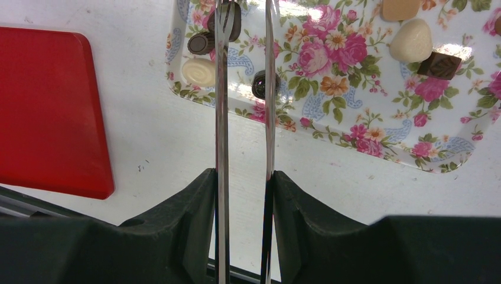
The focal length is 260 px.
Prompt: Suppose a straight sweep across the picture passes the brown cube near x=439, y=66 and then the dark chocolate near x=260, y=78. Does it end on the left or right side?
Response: Left.

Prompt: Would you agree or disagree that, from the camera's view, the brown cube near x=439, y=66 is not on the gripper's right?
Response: Disagree.

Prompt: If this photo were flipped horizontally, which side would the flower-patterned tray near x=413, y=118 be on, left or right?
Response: Left.

